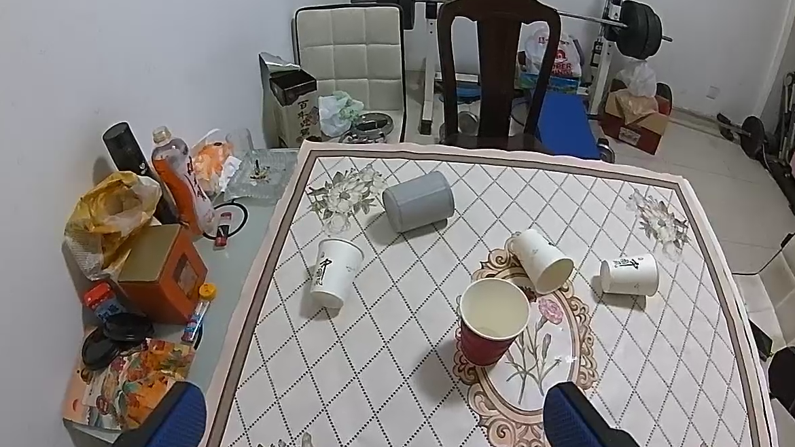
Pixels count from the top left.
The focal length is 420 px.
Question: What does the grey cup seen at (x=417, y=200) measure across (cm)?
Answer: 7.8 centimetres wide.

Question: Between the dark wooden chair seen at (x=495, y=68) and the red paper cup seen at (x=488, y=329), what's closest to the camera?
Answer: The red paper cup is nearer the lens.

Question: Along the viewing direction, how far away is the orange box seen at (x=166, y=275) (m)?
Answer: Its depth is about 0.561 metres.

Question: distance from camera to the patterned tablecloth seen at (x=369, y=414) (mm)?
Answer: I'd estimate 520 millimetres.

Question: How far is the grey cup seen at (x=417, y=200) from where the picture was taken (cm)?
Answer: Its depth is about 66.3 centimetres.

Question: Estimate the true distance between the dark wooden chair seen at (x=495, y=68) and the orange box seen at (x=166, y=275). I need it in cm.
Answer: approx 118.6 centimetres

